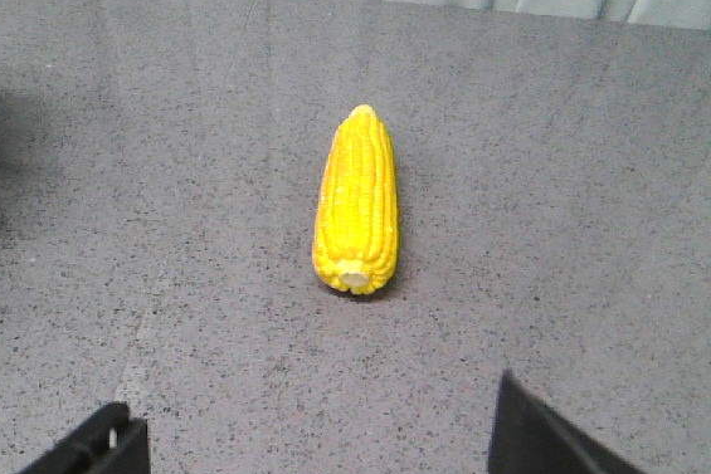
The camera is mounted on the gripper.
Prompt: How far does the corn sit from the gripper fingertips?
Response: 26.4 cm

